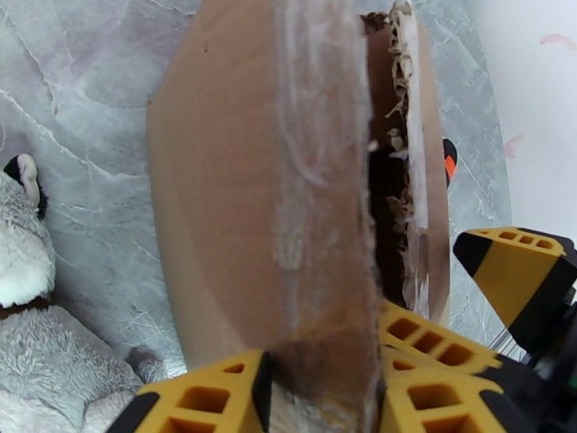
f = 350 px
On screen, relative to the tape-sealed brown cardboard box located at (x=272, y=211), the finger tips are lower.
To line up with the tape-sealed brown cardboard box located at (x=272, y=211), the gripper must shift left.
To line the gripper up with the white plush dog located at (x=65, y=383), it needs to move 5.5 in to the left.
